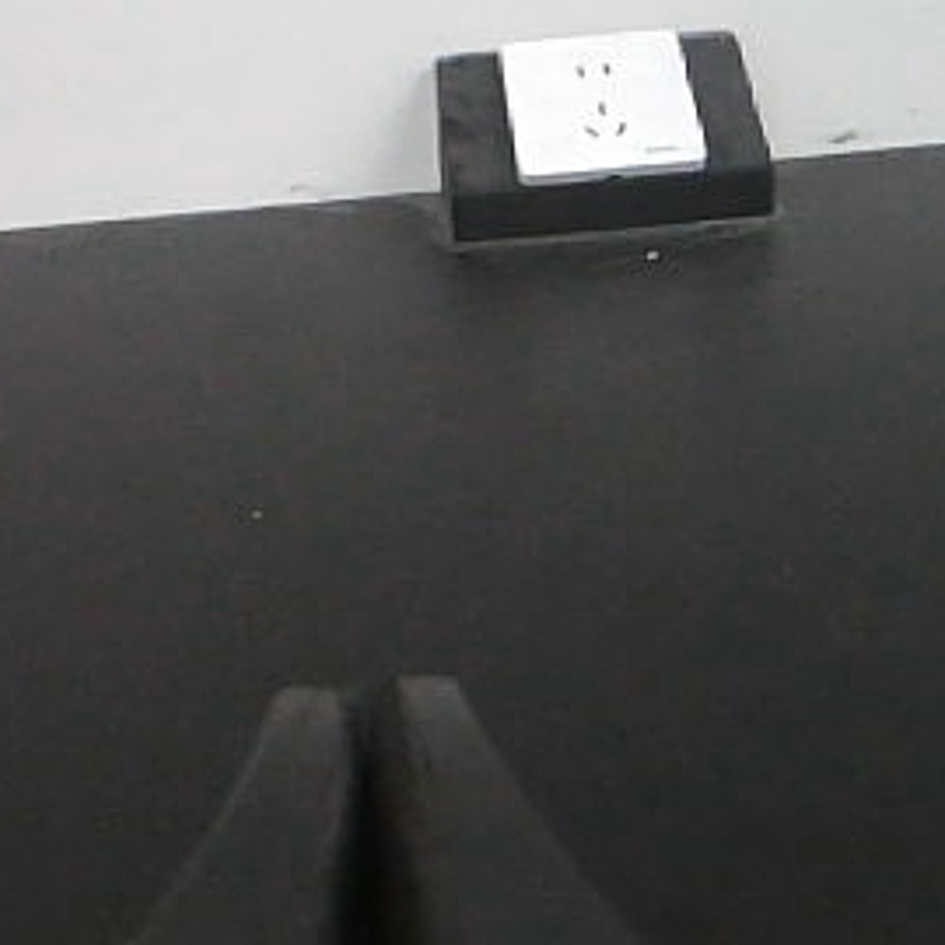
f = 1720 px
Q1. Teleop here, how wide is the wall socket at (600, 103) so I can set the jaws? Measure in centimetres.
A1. 8.4

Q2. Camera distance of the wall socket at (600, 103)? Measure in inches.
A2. 31.6

